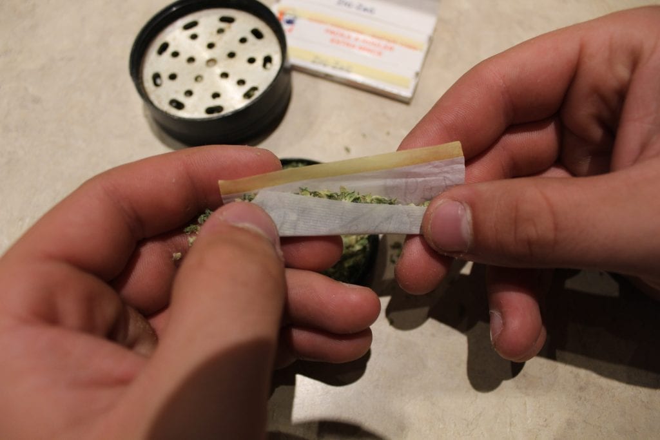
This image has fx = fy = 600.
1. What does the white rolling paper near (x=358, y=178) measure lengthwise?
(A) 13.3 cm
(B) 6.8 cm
(B) 6.8 cm
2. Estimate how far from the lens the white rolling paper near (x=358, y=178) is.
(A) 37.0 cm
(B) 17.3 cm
(B) 17.3 cm
